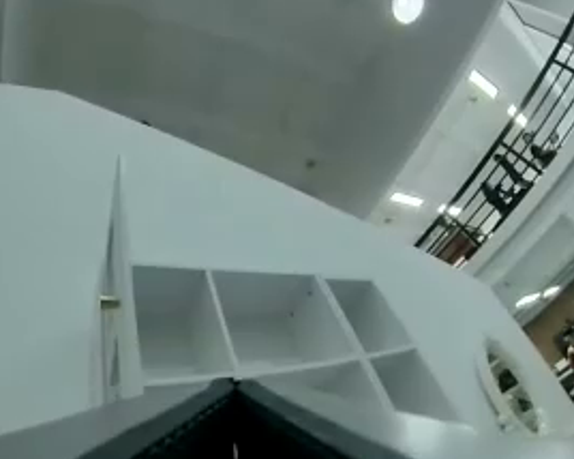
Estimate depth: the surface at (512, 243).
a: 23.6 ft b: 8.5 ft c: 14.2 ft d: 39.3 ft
c: 14.2 ft
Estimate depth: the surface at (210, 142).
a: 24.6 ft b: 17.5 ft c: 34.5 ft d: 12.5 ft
b: 17.5 ft
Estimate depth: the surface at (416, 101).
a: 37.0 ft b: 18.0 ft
b: 18.0 ft
